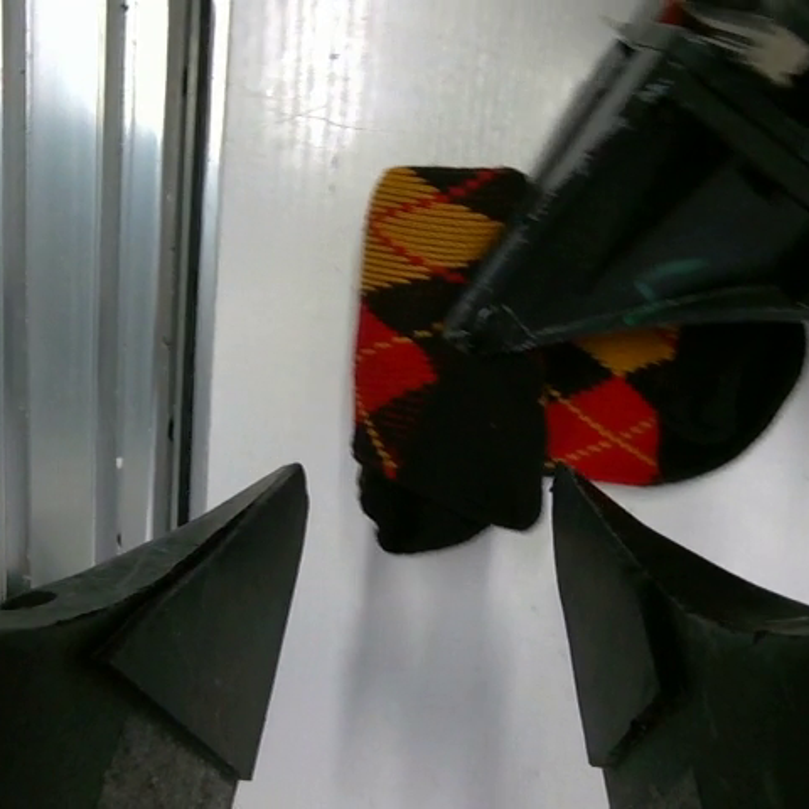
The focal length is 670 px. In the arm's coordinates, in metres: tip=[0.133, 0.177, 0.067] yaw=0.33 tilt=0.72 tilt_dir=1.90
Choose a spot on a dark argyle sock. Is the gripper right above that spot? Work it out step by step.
Dark argyle sock: pixel (449, 422)
Spot straight below the gripper: (431, 456)
Gap right in the picture ~ 0.004 m
Gap up in the picture ~ 0.008 m
Picture right, in the arm's axes = (cos(yaw), sin(yaw)) = (cos(0.33), sin(0.33)) = (0.946, 0.324)
Picture up, in the arm's axes = (-sin(yaw), cos(yaw)) = (-0.324, 0.946)
Move = gap right * picture right + gap up * picture up = 0.004 * (0.946, 0.324) + 0.008 * (-0.324, 0.946) = (0.001, 0.009) m
Target = tip + move = (0.133, 0.177) + (0.001, 0.009) = (0.134, 0.186) m
Distance to move = sqrt(0.001**2 + 0.009**2) = 0.009 m
Lined up (within 0.02 m)? 0.009 < 0.02, so yes
